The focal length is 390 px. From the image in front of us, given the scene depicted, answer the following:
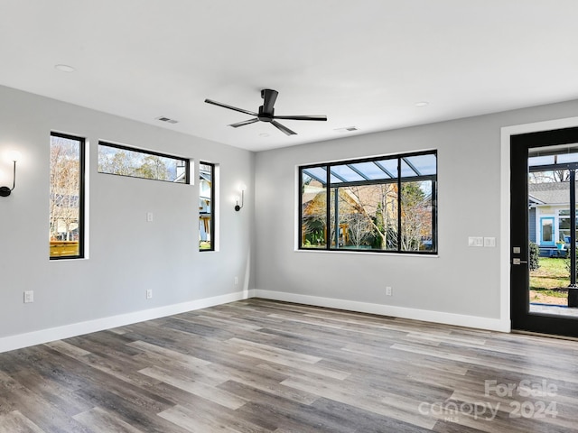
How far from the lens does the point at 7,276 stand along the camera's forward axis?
397 cm

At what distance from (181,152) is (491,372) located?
4.68 metres

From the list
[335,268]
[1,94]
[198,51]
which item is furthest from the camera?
[335,268]

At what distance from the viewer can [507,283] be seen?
4672 millimetres

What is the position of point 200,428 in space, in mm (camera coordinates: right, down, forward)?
(-551, 1313, 2426)

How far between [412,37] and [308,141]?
3399 millimetres

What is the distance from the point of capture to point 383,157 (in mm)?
5801

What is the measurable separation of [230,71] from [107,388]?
112 inches

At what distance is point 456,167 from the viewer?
5051mm

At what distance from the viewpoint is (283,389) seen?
3.01 meters

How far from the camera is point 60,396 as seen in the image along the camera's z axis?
2.88 metres

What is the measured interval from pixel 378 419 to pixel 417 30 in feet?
8.89

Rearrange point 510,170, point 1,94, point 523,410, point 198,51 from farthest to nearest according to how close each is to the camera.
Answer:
point 510,170, point 1,94, point 198,51, point 523,410

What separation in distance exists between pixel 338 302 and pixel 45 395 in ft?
13.3

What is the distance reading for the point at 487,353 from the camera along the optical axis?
3.87 metres

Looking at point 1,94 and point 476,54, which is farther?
point 1,94

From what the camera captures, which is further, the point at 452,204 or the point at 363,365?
the point at 452,204

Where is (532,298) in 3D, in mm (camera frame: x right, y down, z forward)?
(2852, 958, 4586)

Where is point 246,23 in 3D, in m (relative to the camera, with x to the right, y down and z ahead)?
(-0.30, -1.36, 2.75)

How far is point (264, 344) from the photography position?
4195mm

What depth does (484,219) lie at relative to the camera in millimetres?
4836

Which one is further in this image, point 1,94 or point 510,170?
point 510,170

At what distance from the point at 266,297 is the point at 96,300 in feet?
9.63
